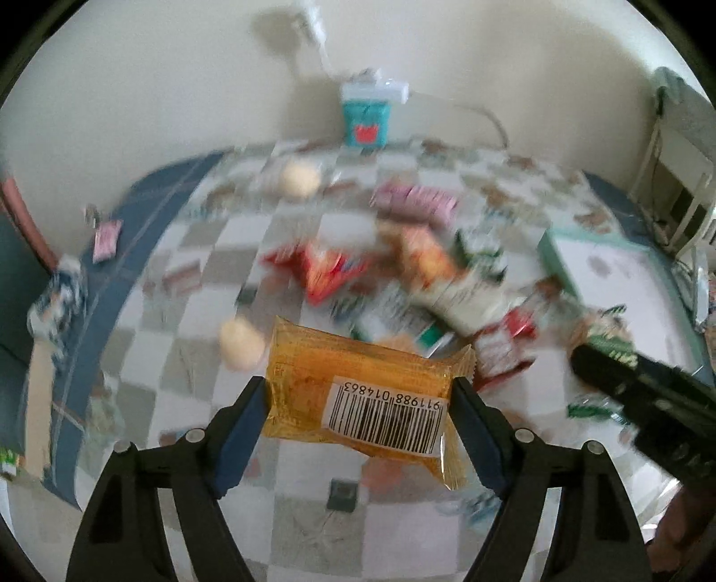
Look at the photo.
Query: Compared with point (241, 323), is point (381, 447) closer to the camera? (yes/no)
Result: Yes.
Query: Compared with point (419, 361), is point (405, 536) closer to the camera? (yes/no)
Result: No.
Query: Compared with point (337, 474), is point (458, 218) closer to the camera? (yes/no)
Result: No.
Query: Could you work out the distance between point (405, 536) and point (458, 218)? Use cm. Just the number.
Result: 34.2
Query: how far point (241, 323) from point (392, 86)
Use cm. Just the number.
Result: 44.0
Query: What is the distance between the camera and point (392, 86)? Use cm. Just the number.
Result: 35.0
